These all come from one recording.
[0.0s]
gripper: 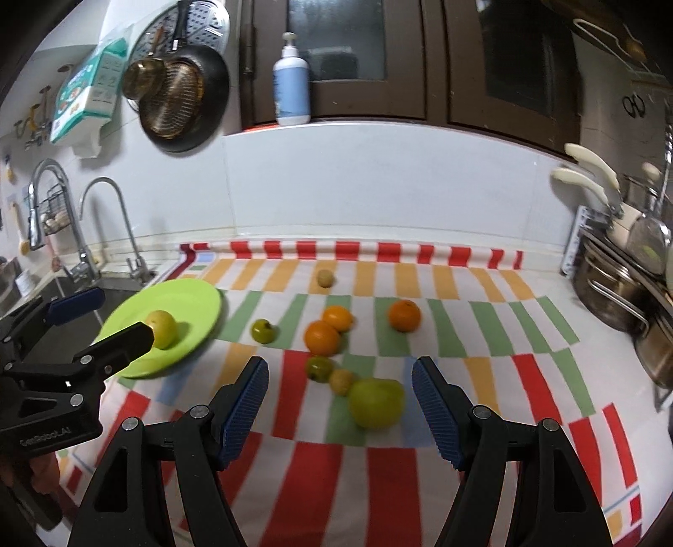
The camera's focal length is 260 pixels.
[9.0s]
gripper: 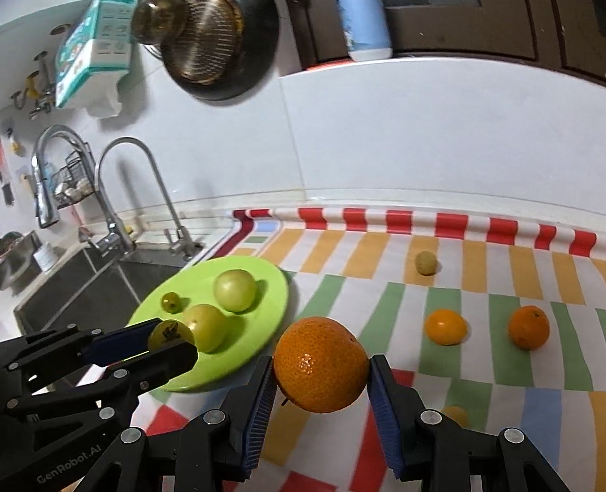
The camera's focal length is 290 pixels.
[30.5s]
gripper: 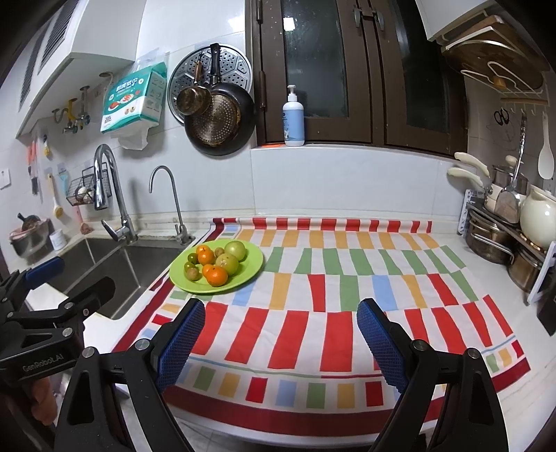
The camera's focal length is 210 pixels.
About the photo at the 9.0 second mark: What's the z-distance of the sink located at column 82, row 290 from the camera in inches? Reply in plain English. From the look of it, the sink located at column 82, row 290 is 22.2 in from the camera.
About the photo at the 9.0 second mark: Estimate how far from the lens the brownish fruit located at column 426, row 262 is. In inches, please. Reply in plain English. From the look of it, the brownish fruit located at column 426, row 262 is 12.1 in from the camera.
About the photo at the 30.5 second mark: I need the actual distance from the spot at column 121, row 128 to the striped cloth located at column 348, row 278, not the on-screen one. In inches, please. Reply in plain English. The vector from the spot at column 121, row 128 to the striped cloth located at column 348, row 278 has a length of 30.5 in.
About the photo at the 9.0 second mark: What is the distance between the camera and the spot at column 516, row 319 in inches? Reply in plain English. The spot at column 516, row 319 has a depth from the camera of 7.9 in.
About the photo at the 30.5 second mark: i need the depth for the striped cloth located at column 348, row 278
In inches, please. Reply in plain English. The striped cloth located at column 348, row 278 has a depth from the camera of 16.7 in.
